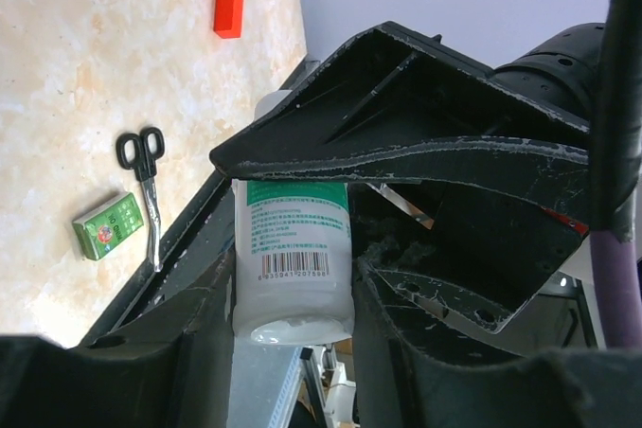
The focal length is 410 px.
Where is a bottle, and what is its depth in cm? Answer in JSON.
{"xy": [293, 311], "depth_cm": 12.3}
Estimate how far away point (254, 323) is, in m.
0.13
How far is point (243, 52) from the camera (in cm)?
57.7
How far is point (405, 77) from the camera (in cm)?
14.6
